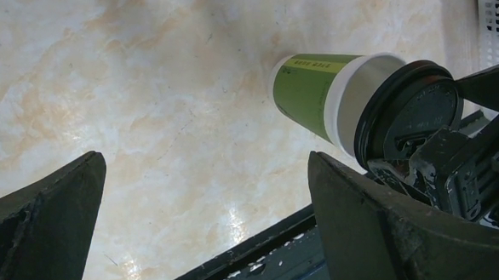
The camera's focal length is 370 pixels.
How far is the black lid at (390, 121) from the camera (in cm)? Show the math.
Physical size ≈ 8.0 cm
Endpoints: (354, 146), (453, 80)
Size in pixels = √((453 - 354)² + (146 - 80)²) = 119 px
Depth = focal length × physical size / size in pixels = 370 × 8.0 / 119 = 24.9 cm
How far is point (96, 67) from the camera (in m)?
0.297
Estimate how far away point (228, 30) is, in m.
0.339
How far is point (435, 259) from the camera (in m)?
0.066
